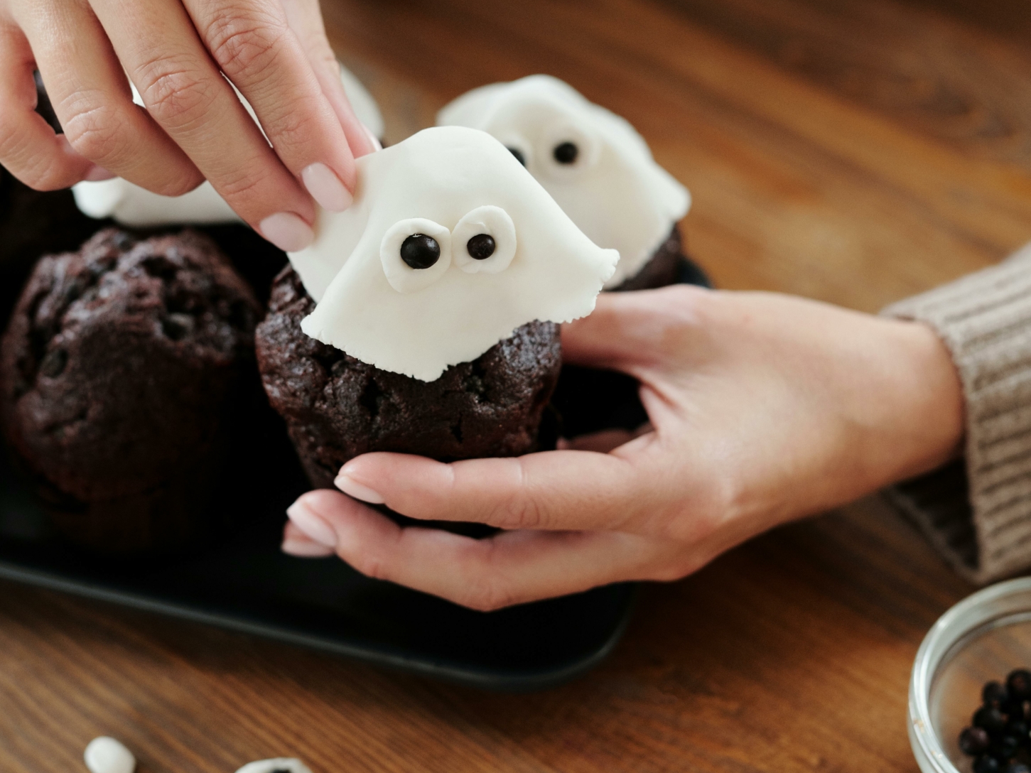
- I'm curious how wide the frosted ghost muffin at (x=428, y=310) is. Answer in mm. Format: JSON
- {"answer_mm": 75}
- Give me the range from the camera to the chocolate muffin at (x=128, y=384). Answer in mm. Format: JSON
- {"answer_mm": 418}
